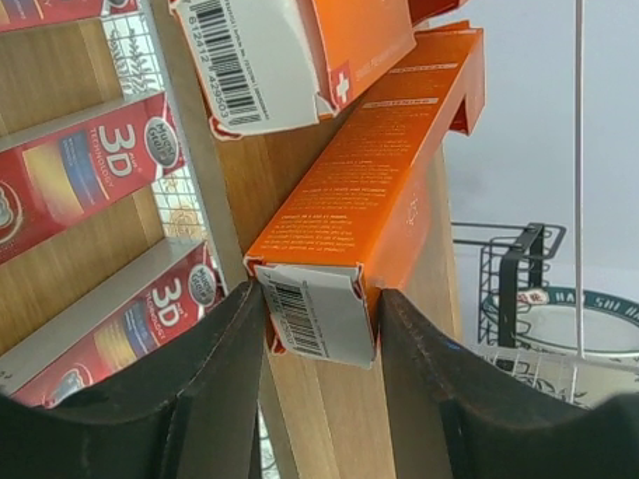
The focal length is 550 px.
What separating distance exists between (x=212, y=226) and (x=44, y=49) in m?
0.27

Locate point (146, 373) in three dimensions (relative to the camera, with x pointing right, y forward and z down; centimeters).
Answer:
(-2.7, 8.6, 2.1)

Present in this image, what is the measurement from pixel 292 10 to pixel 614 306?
0.67 m

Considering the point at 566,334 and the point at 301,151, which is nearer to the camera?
the point at 301,151

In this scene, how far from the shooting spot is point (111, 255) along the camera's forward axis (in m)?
0.40

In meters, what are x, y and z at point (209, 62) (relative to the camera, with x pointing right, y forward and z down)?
(-0.024, 0.120, -0.039)

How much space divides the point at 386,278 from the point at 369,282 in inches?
0.54

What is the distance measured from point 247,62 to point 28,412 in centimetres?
9.1

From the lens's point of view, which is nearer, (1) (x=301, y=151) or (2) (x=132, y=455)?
(2) (x=132, y=455)

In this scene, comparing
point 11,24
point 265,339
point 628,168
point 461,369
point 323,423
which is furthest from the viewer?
point 628,168

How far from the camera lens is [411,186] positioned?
0.521ft

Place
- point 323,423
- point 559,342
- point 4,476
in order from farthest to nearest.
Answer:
point 559,342 > point 323,423 > point 4,476

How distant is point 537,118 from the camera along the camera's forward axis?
0.65 metres

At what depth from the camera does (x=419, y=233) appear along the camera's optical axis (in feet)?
0.57

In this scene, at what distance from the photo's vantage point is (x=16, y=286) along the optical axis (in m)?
0.34

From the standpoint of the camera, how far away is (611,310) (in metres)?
0.65

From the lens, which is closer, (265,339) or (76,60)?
(265,339)

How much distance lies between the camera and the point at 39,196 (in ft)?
1.01

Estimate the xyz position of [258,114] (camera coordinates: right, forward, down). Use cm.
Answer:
(-1.3, 12.2, -2.8)

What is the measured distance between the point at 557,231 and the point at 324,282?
2.067 ft

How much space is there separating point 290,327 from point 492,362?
9.40 inches

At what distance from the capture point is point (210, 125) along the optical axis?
13.0cm

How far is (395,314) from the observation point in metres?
0.12
